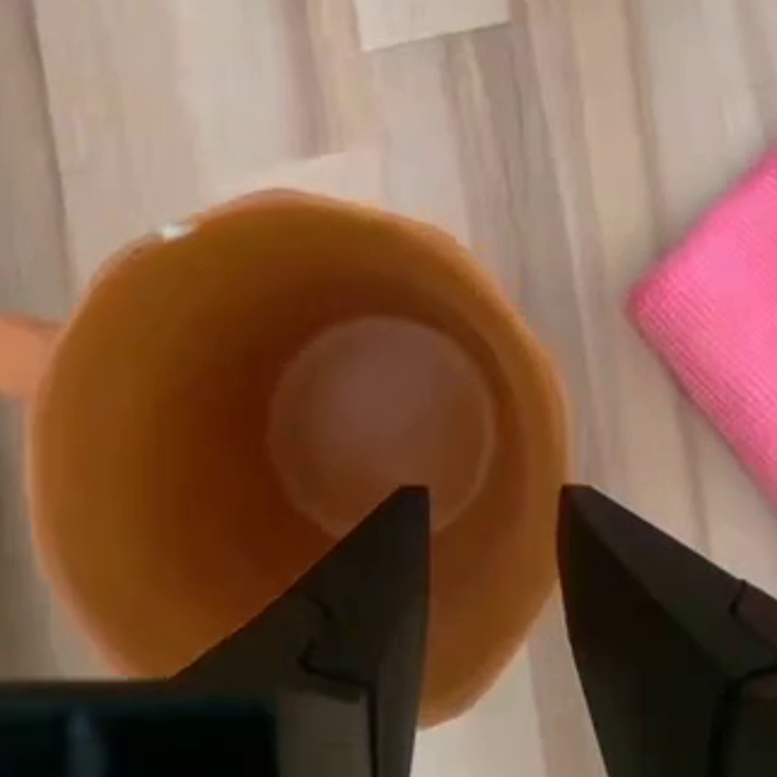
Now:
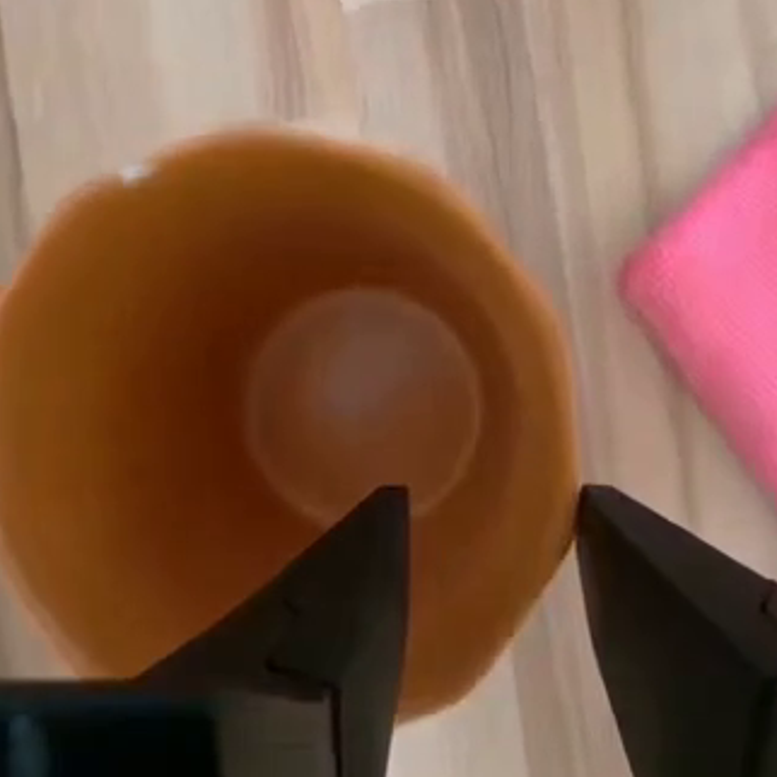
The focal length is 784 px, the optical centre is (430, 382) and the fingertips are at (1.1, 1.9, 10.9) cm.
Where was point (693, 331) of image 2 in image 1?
[700, 354]
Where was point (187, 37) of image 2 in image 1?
[218, 79]
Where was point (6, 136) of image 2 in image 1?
[49, 174]
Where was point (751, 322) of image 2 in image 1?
[755, 344]
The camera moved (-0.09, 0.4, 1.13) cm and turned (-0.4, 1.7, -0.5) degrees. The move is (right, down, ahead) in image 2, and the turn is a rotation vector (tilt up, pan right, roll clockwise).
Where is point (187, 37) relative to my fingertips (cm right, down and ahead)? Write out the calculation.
Same point in image 1: (218, 79)
Lens distortion: small
Corrected for the turn = (218, 79) rotated by (0.4, -1.7, 0.5) degrees = (195, 68)
Disparity in y = 68 - 37 = 31 px
Pixels from centre = 68 - 382 = -314 px
Depth = (focal length · move down - pixels from centre · move ahead) / disparity = (784 · 0.4 - (-314) · 1.13) / 31 = (313.6 - (-354.82)) / 31 = 668.42 / 31 = 21.6 cm
Right of the camera = (x - centre x) · depth / focal length = (187 - 430) · 21.6 / 784 = -6.7 cm
Down from the camera = (y - centre y) · depth / focal length = (37 - 382) · 21.6 / 784 = -9.5 cm
Offset = (right, down, depth) - fingertips = (-6.7, -9.5, 21.6) - (1.1, 1.9, 10.9) = (-7.8, -11.4, 10.7) cm
If I closed now, would that point be between the fingertips? no
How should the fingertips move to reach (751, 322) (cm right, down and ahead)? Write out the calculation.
Same point in image 1: (755, 344)
Lens distortion: small
Corrected for the turn = (755, 344) rotated by (0.4, -1.7, 0.5) degrees = (729, 342)
Disparity in x = 729 - 751 = -22 px
Pixels from centre = 729 - 430 = 299 px
Depth = (focal length · move right - pixels from centre · move ahead) / disparity = (784 · (-0.09) - 299 · 1.13) / (-22) = (-70.56 - 337.87) / (-22) = -408.43 / (-22) = 18.6 cm
Right of the camera = (x - centre x) · depth / focal length = (751 - 430) · 18.6 / 784 = 7.6 cm
Down from the camera = (y - centre y) · depth / focal length = (322 - 382) · 18.6 / 784 = -1.4 cm
Offset = (right, down, depth) - fingertips = (7.6, -1.4, 18.6) - (1.1, 1.9, 10.9) = (6.5, -3.3, 7.7) cm
If I closed now, would that point be between the fingertips? no
